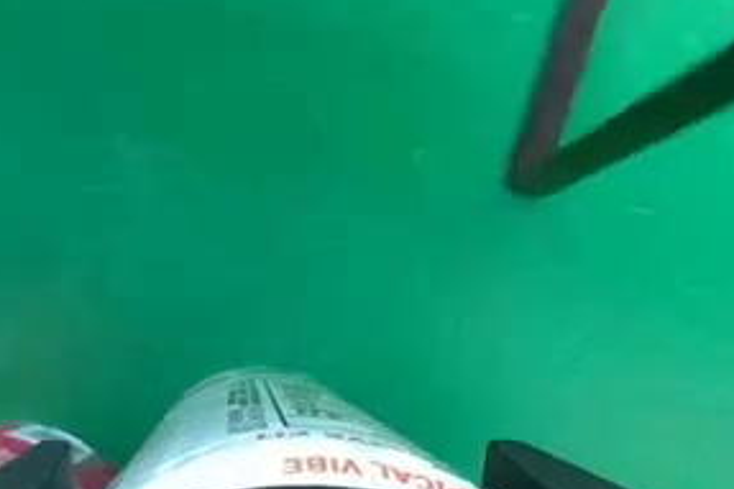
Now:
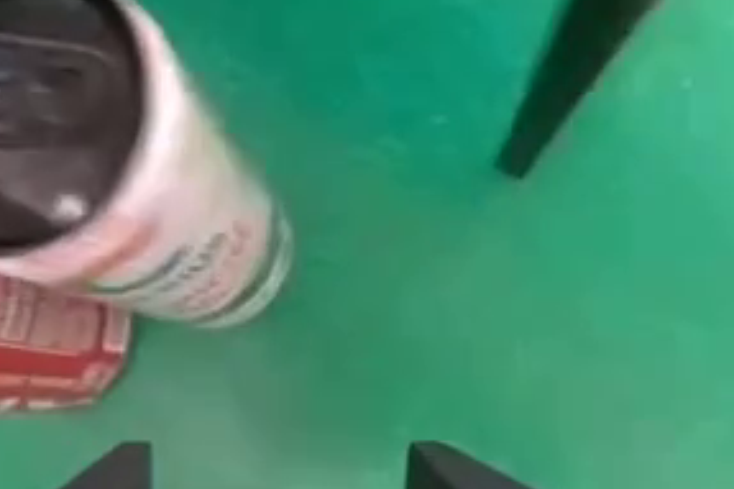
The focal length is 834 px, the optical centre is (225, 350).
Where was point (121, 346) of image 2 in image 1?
out of view
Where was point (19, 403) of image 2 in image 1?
out of view
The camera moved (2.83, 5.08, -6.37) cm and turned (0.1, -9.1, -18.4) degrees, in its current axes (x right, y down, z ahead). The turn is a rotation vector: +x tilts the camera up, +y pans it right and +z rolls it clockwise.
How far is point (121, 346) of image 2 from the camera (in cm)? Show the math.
Match in image 1: out of view, so can't triangulate
Depth ≈ 30.6 cm
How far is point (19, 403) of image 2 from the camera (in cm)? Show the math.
Match in image 1: out of view, so can't triangulate
Depth ≈ 26.0 cm
